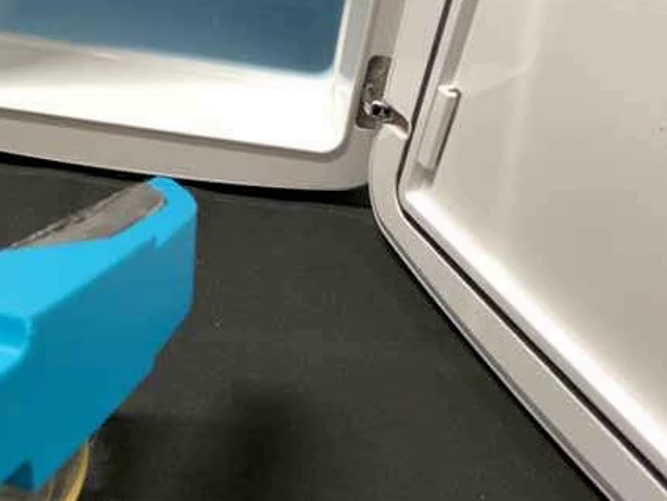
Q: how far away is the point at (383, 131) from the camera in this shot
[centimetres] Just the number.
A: 32.3
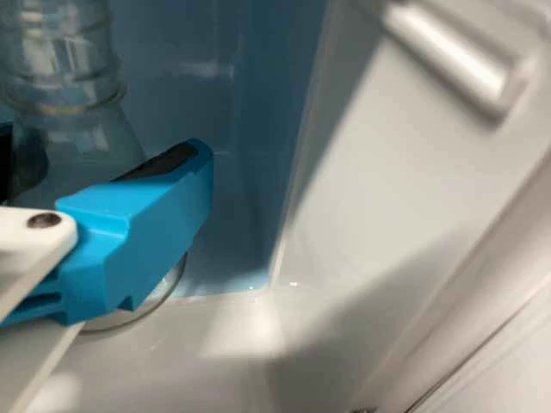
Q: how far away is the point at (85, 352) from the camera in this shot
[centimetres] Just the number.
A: 17.9
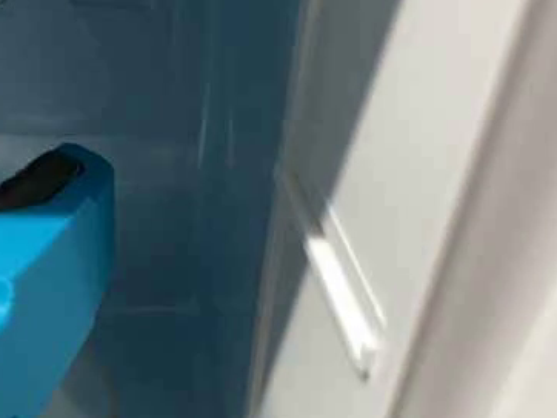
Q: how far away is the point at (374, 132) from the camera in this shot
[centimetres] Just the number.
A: 12.0
